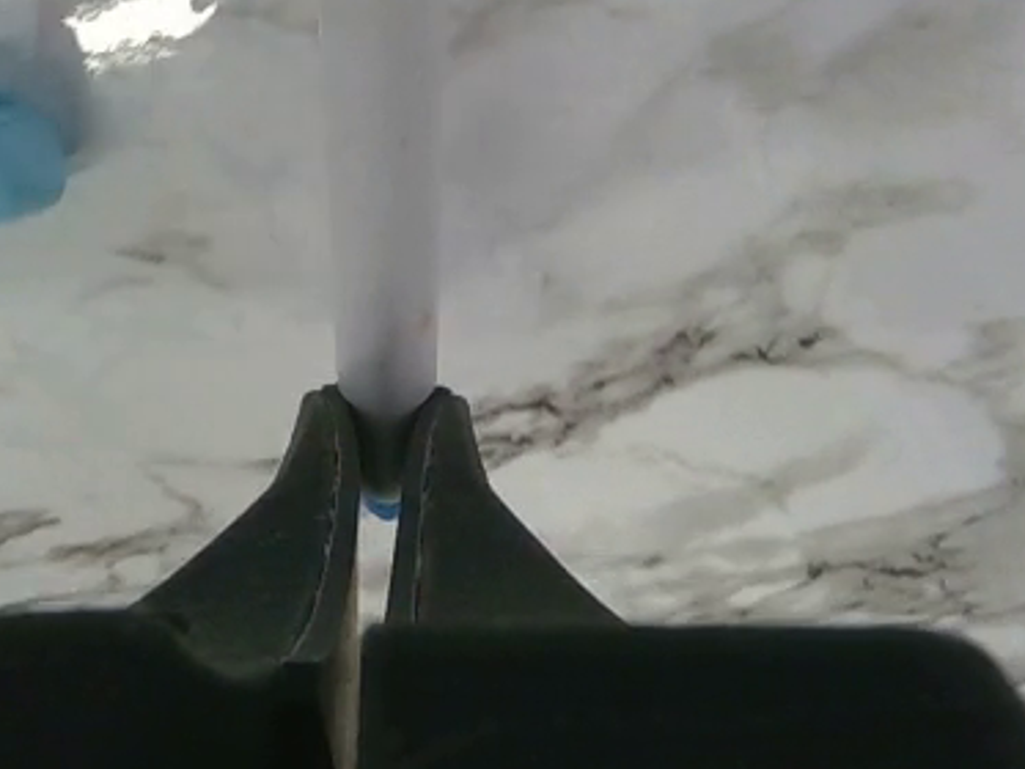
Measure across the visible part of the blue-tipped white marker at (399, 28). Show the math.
Actual size ≈ 1.2 cm
Edges: (322, 28), (446, 28)
Size in pixels = 446 − 322 = 124 px
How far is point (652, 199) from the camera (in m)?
0.163
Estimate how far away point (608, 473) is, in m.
0.200
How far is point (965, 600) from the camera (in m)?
0.234
